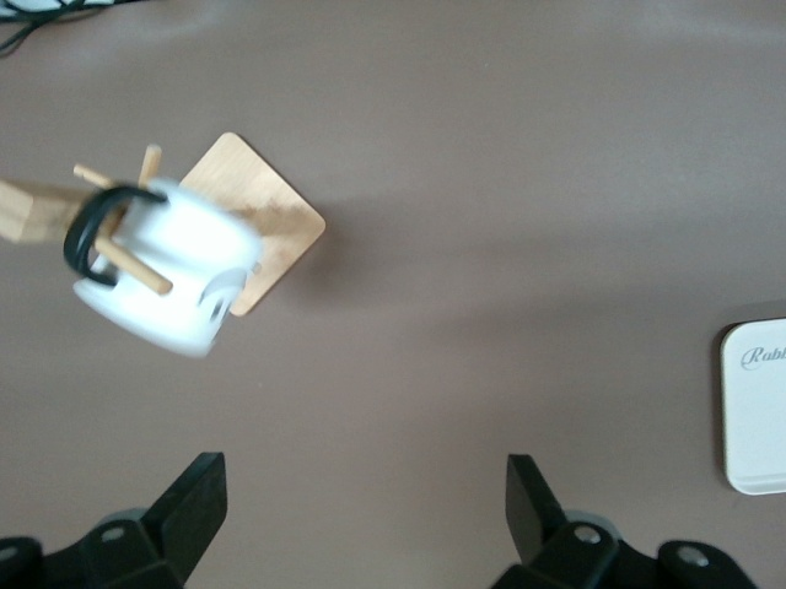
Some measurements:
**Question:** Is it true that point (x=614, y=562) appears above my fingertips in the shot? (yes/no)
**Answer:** no

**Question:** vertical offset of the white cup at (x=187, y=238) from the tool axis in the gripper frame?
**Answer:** 0.088 metres up

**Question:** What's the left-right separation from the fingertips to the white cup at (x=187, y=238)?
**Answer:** 0.114 metres left

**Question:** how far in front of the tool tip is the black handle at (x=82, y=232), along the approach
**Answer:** roughly 0.102 metres

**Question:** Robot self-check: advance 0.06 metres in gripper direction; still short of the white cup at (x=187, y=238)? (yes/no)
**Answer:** yes

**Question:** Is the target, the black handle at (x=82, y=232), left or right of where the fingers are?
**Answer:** left

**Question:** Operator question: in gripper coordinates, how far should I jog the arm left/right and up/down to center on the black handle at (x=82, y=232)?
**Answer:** 0.162 metres left / 0.090 metres up

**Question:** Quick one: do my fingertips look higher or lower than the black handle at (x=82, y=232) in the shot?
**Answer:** lower

